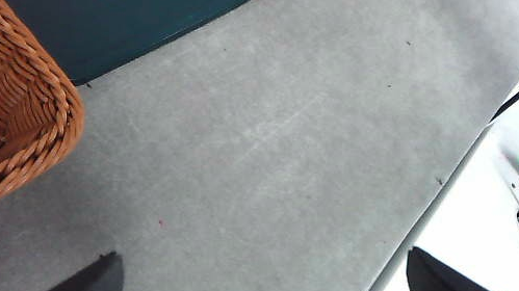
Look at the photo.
- the brown wicker basket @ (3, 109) distance to camera: 28.3 cm
- L/R of the brown wicker basket w.r.t. gripper: left
